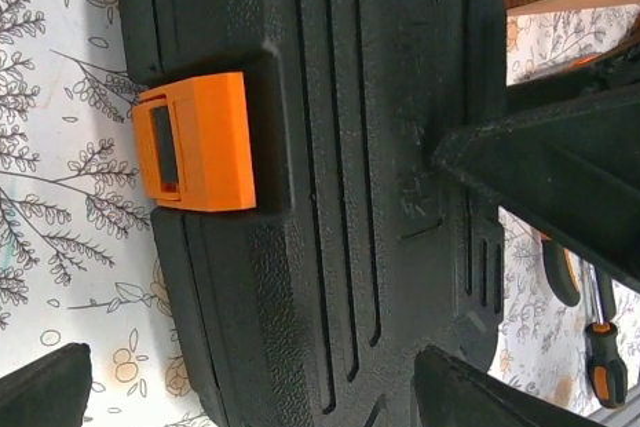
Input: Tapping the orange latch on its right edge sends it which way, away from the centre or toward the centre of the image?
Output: away from the centre
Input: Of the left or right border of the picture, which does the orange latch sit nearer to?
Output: left
